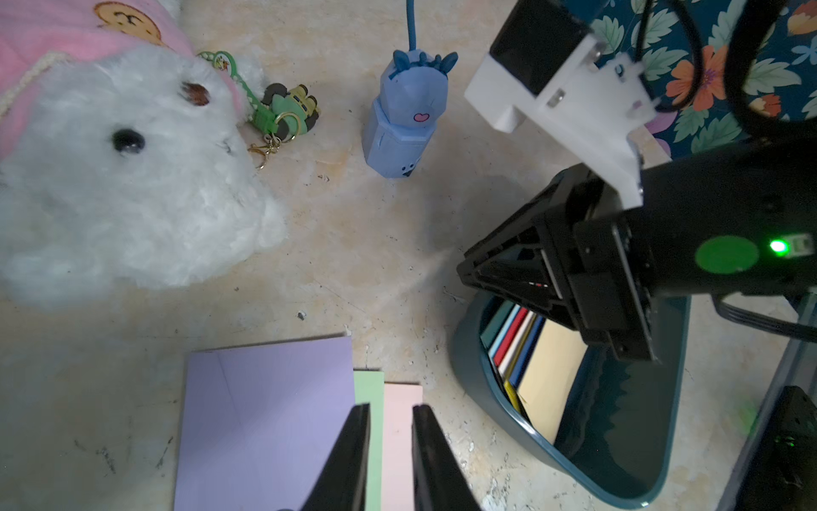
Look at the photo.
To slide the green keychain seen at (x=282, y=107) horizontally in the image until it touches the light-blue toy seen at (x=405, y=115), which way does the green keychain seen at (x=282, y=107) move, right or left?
right
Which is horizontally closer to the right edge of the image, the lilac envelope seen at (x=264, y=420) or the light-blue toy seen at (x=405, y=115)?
the light-blue toy
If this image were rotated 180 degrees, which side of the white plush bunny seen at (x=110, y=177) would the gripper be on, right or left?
left
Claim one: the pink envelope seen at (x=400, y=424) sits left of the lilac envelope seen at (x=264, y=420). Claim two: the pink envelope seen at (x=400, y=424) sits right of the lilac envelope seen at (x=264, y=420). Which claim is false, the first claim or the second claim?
the first claim
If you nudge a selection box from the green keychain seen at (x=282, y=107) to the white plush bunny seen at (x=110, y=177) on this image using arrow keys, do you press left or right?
left
